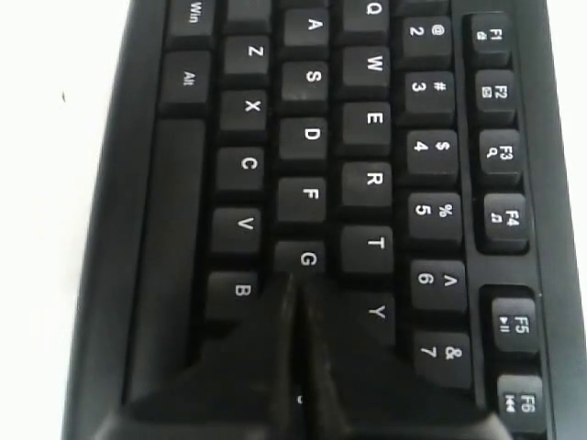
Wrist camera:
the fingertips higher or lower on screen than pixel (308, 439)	Higher.
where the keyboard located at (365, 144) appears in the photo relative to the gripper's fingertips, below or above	Above.
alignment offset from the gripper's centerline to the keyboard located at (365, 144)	2.0 centimetres to the right / 4.2 centimetres up.
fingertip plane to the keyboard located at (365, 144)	3.2 centimetres.
